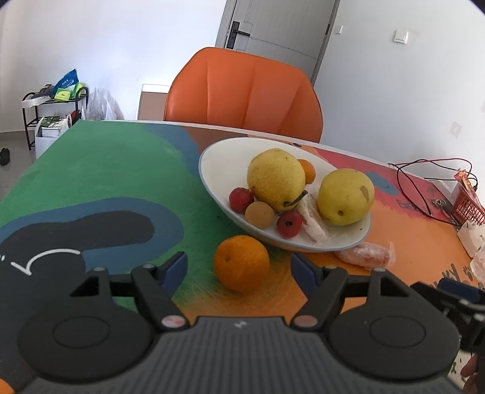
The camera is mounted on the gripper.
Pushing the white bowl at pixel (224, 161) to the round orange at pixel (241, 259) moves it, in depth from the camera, closer
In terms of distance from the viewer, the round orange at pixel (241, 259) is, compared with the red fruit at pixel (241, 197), closer.
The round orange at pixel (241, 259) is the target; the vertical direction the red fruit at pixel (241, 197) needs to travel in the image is down.
